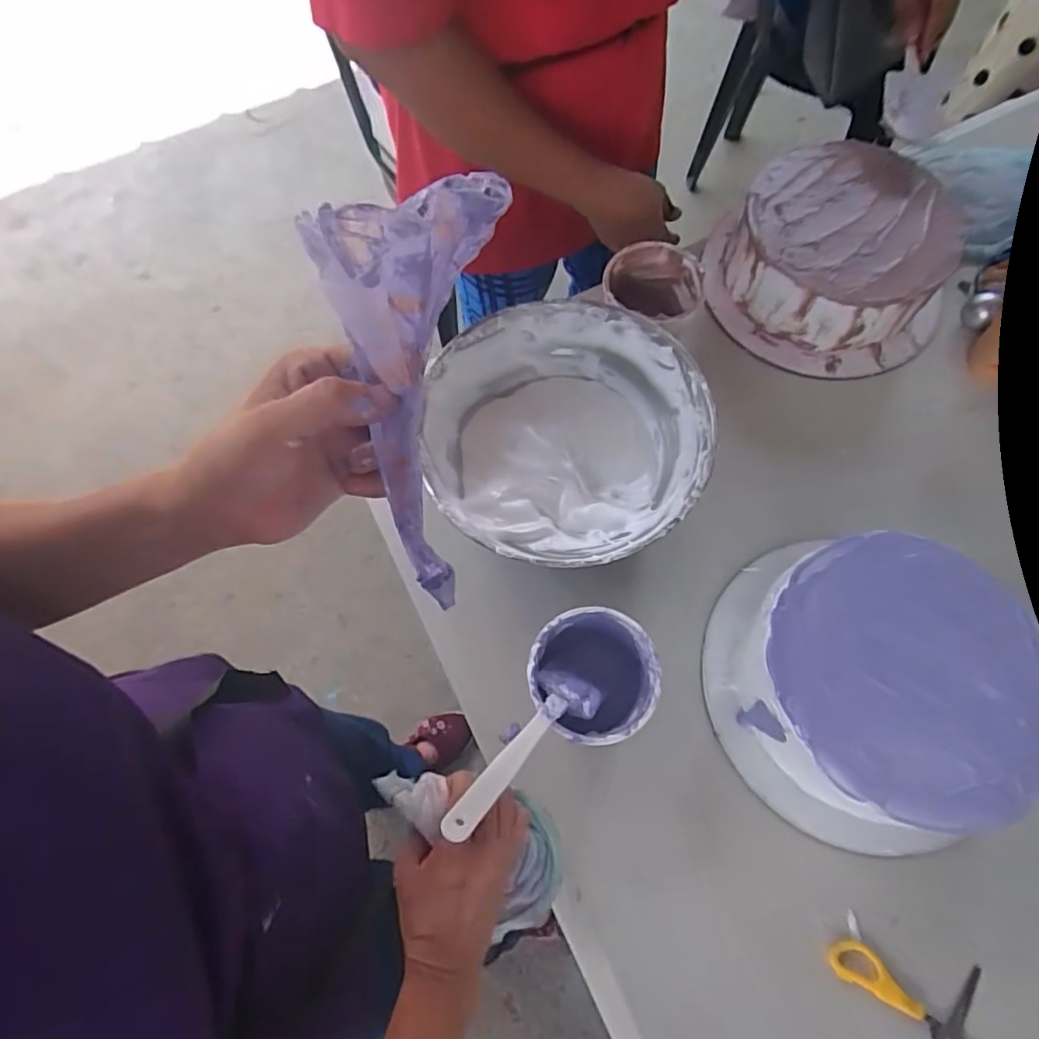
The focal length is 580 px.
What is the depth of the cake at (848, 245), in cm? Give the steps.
Opposite edges: (702, 259), (961, 259)
Real span: about 26.0 cm
Span in pixels = 961 - 702 = 259 px
Distance from the camera = focal length * real span / span in pixels = 580 * 26.0 / 259 = 58.2 cm
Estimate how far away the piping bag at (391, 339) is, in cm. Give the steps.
Opposite edges: (320, 205), (451, 606)
Real span: about 18.4 cm
Span in pixels = sqrt((451 - 320)^2 + (606 - 205)^2) = 422 px
Distance from the camera = focal length * real span / span in pixels = 580 * 18.4 / 422 = 25.3 cm
